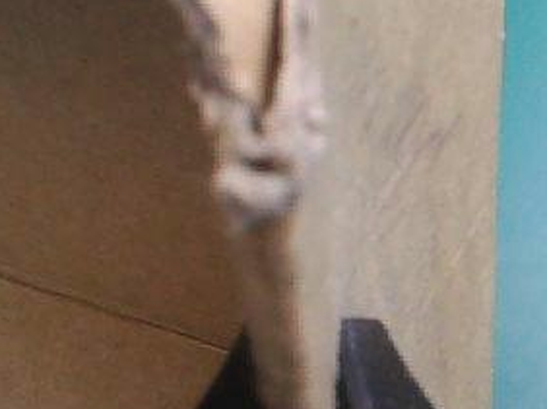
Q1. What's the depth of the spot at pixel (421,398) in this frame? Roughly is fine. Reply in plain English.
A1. The spot at pixel (421,398) appears at a camera distance of 10 cm.

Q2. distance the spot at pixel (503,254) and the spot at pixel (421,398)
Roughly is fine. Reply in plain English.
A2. Going straight from the spot at pixel (503,254) to the spot at pixel (421,398) covers 25 cm.

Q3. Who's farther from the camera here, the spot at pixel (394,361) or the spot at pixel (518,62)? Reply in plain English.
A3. Ranking the spot at pixel (394,361) and the spot at pixel (518,62) by depth, the farther comes out as the spot at pixel (518,62).

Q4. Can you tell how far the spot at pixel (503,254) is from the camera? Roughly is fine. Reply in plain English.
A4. The spot at pixel (503,254) sits 34 cm from the camera.

